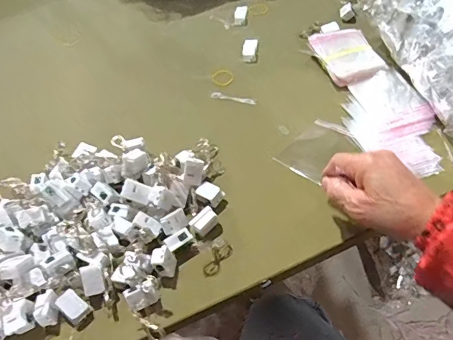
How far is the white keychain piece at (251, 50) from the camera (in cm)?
60.9
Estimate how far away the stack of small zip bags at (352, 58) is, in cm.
57.5
